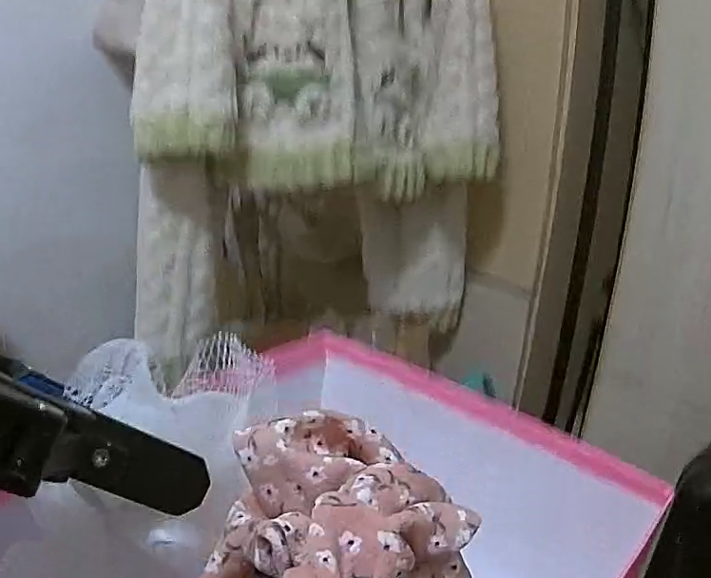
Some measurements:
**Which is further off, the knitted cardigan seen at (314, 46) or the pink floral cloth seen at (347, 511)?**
the knitted cardigan

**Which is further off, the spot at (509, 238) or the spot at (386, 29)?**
the spot at (509, 238)

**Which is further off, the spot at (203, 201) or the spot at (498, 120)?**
the spot at (498, 120)

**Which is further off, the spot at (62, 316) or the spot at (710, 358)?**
the spot at (62, 316)

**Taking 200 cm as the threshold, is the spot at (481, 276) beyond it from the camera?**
no

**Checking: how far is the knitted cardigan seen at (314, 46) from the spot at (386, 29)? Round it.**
14 cm

